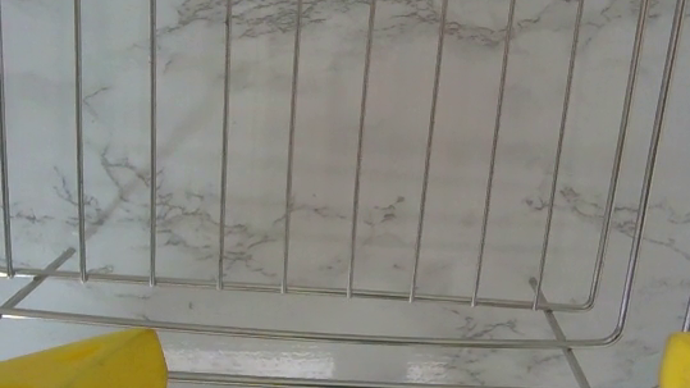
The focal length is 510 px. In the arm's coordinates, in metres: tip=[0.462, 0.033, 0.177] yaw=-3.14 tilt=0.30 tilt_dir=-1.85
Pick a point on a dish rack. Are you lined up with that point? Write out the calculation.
Dish rack: pixel (364, 106)
Spot straight below the gripper: (386, 188)
Offset right in the image ≈ -0.010 m
Offset up in the image ≈ 0.041 m
Image right, in the arm's axes = (cos(yaw), sin(yaw)) = (cos(-3.14), sin(-3.14)) = (-1.000, -0.002)
Image up, in the arm's axes = (-sin(yaw), cos(yaw)) = (0.002, -1.000)
Move = offset right · image right + offset up · image up = -0.010 · (-1.000, -0.002) + 0.041 · (0.002, -1.000) = (0.010, -0.041) m
New position = tip + move = (0.462, 0.033) + (0.010, -0.041) = (0.472, -0.008) m
Distance to move = √(0.010² + (-0.041)²) = 0.042 m
Lined up (within 0.02 m)? 0.042 ≥ 0.02, so no
